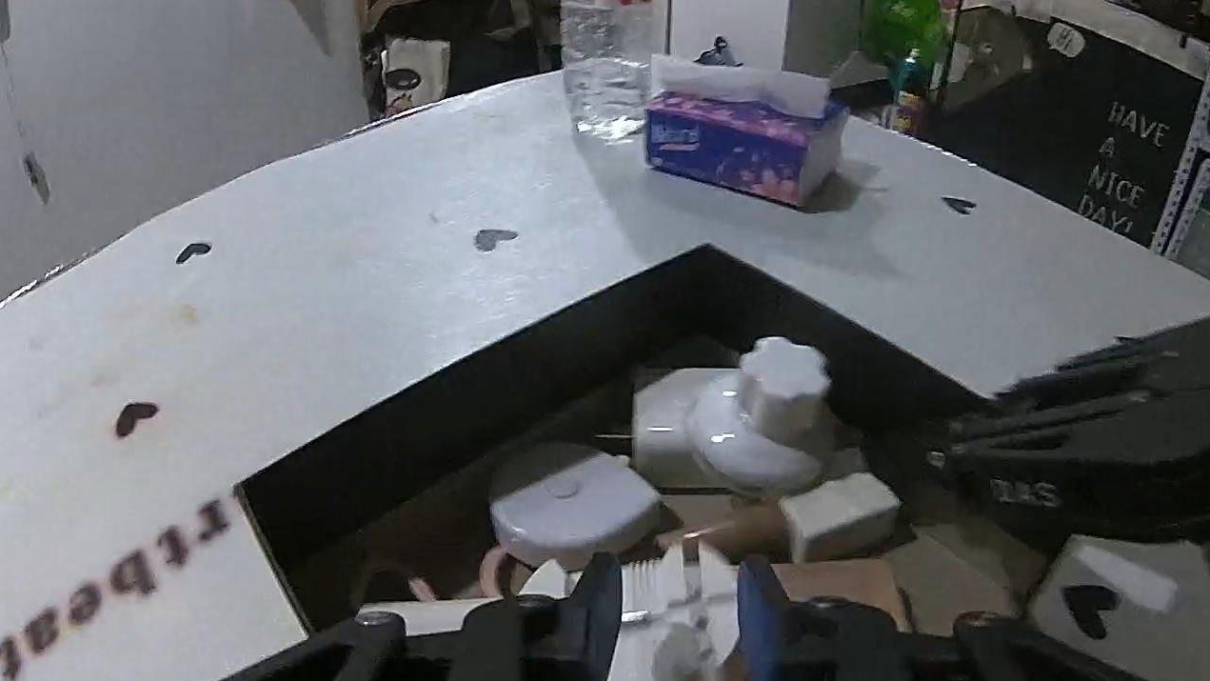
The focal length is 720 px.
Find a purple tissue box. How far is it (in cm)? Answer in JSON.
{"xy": [749, 147], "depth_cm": 43.0}
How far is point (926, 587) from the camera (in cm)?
23.9
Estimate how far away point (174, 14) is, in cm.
71.8
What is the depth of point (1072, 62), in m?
1.214
